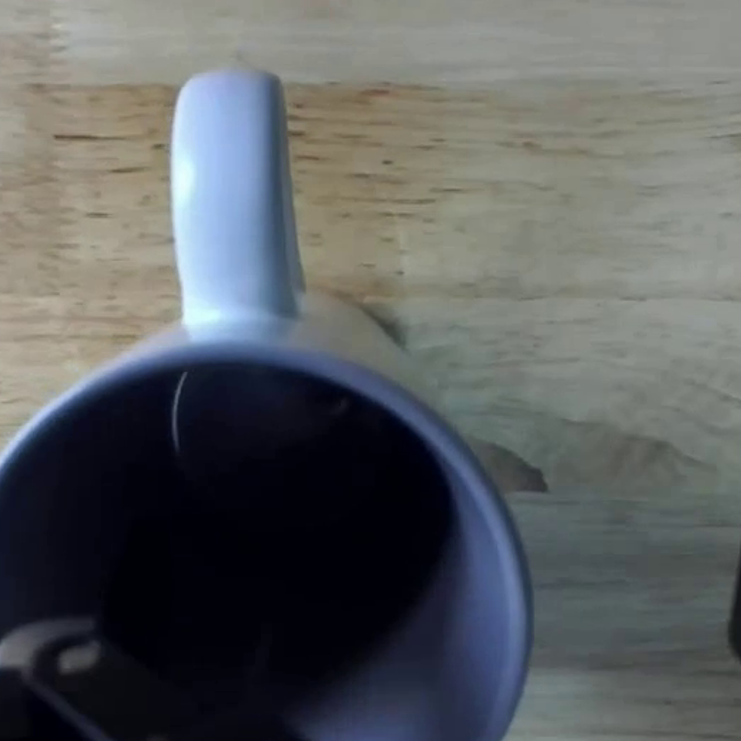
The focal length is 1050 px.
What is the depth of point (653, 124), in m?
0.248
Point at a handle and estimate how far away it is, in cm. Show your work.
Pixel: (228, 193)
Opposite edges: (172, 203), (291, 190)
Size in pixels = √((291 - 172)² + (203 - 190)²) = 120 px
Actual size ≈ 1.9 cm
Depth = focal length · actual size / size in pixels = 1050 · 1.9 / 120 = 16.6 cm
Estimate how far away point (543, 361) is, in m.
0.265
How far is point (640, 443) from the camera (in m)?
0.269
